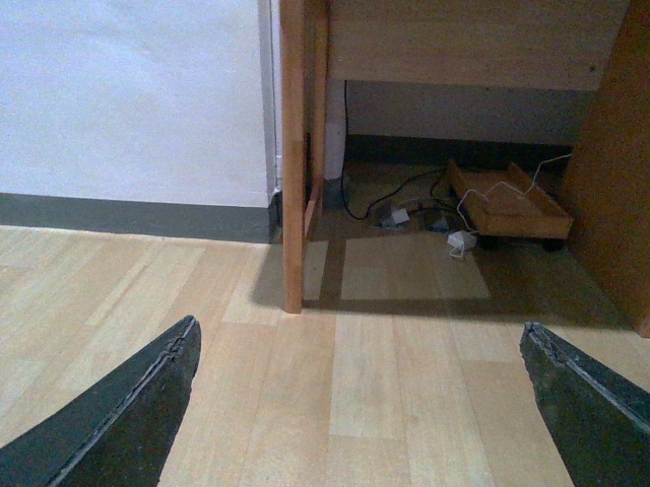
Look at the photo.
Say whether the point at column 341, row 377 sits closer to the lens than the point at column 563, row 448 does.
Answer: No
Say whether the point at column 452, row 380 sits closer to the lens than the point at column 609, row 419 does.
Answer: No
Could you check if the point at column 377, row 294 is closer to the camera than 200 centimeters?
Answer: Yes
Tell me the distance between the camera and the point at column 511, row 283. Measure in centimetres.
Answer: Approx. 98.5 centimeters
